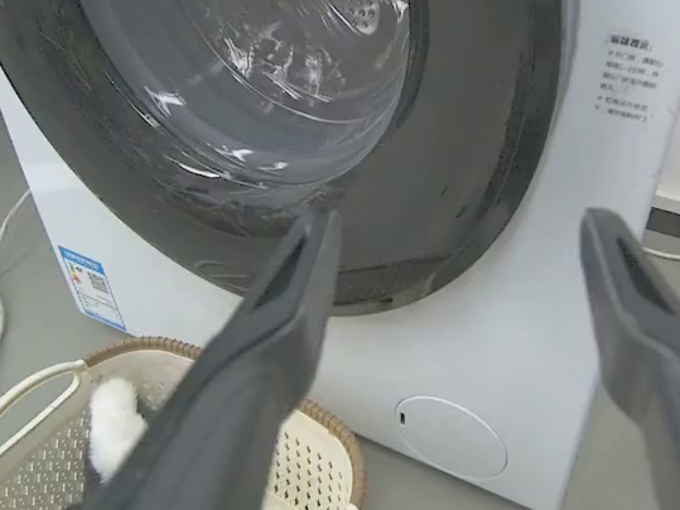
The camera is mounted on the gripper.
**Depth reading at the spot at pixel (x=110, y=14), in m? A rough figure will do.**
0.52 m.

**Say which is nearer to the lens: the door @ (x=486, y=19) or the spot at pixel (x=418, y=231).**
The door @ (x=486, y=19).

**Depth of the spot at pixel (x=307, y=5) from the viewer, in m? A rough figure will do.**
0.44 m.

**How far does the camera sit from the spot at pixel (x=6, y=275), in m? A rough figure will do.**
0.95 m.

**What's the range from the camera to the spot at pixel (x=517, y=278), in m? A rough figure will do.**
0.43 m.

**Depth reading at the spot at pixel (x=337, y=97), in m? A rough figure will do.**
0.47 m.

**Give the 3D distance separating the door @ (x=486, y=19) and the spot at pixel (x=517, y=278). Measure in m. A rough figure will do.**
0.20 m.

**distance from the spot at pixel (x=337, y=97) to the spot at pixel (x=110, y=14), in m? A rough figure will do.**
0.21 m.

